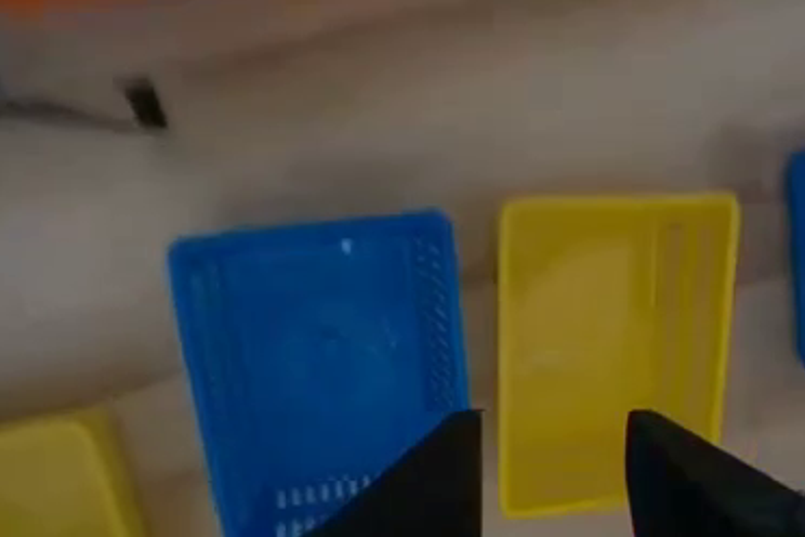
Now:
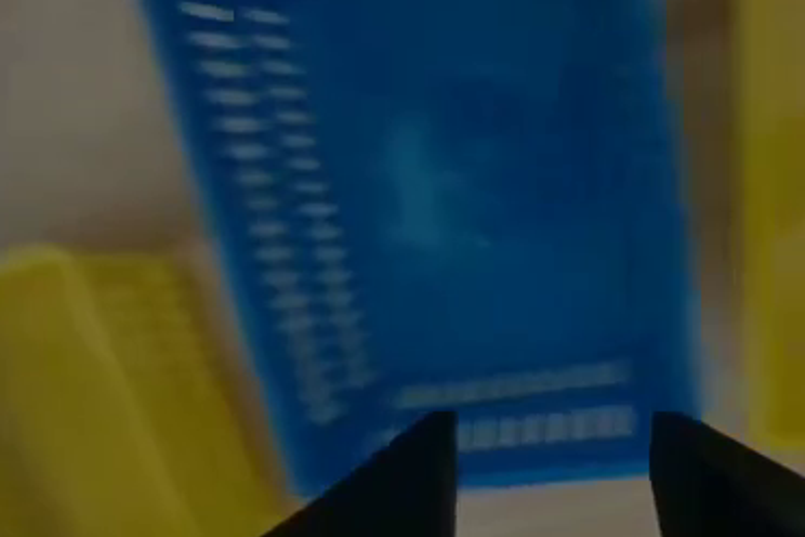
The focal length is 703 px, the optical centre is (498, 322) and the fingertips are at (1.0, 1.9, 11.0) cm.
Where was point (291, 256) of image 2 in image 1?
[227, 410]
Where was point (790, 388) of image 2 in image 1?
[520, 487]
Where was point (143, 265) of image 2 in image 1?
[98, 421]
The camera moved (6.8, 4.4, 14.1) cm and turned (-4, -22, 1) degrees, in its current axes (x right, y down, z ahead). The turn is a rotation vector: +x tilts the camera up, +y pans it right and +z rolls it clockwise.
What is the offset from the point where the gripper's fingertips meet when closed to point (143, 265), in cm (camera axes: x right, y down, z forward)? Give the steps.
Match in image 1: (98, 421)
Lens distortion: small
With the camera's turn undone = (98, 421) rotated by (4, 22, -1) degrees = (406, 366)
Shift in x = 406 - 143 = 263 px
Pixels from centre = 406 - 498 = -92 px
Depth = (focal length × move right - pixels from centre × move ahead) / shift = (703 × 6.8 - (-92) × 14.1) / 263 = (4780.4 - (-1297.2)) / 263 = 6077.6 / 263 = 23.1 cm
Right of the camera = (x - centre x) × depth / focal length = (143 - 498) × 23.1 / 703 = -11.7 cm
Down from the camera = (y - centre y) × depth / focal length = (265 - 322) × 23.1 / 703 = -1.9 cm
Offset = (right, down, depth) - fingertips = (-11.7, -1.9, 23.1) - (1.0, 1.9, 11.0) = (-12.7, -3.8, 12.1) cm
Would the fingertips close on that exact spot? no
